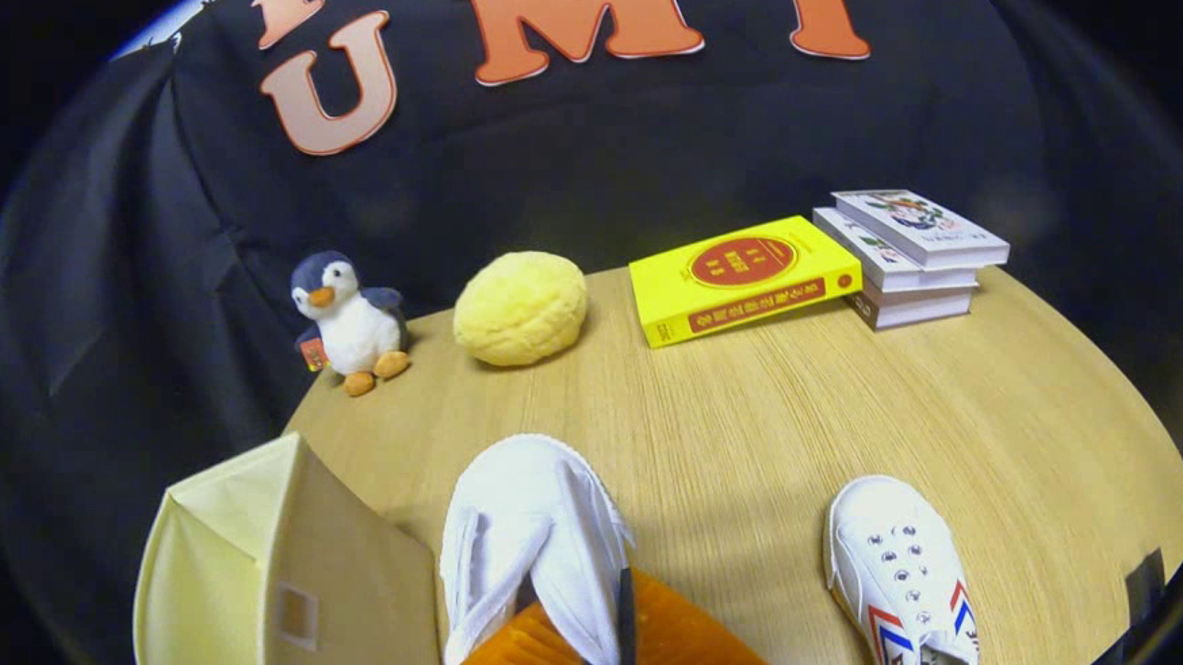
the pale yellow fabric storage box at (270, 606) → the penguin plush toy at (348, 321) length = 0.504 meters
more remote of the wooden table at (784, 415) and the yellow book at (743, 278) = the yellow book
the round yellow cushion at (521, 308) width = 0.156 meters
